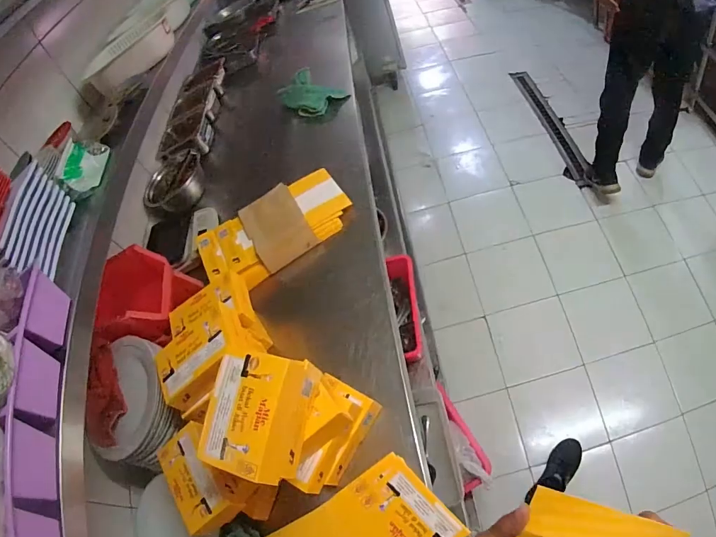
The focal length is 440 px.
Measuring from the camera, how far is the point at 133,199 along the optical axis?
111.8cm

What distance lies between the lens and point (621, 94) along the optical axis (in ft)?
4.50

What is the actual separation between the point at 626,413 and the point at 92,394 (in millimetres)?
1554

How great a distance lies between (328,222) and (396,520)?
59.4cm

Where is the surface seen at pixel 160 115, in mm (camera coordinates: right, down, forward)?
(-706, -543, 1344)

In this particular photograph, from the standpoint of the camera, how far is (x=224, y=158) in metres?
1.42

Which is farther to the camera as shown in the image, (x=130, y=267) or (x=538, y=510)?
(x=130, y=267)

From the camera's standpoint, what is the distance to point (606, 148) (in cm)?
151.4

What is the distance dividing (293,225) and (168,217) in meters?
0.41

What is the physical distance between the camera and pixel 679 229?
154.1 cm

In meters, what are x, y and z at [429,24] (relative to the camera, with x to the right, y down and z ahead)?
(0.443, -1.911, 2.966)

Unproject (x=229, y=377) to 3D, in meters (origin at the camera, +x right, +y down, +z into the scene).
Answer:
(-0.169, 0.132, 0.530)

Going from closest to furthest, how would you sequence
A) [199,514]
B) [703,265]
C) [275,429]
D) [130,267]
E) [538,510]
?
[538,510] → [275,429] → [199,514] → [130,267] → [703,265]

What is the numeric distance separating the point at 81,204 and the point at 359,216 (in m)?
0.56

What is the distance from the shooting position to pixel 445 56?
2.64 metres

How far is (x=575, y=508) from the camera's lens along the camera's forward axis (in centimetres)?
28.7

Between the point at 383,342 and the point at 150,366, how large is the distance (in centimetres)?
42.0

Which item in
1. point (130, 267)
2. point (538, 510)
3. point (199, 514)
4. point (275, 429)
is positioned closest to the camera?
point (538, 510)

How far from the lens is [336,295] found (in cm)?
85.8

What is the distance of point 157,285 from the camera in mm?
777

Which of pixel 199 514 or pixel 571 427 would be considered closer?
pixel 199 514

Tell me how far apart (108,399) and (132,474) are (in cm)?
14.9

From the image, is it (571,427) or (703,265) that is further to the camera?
(703,265)
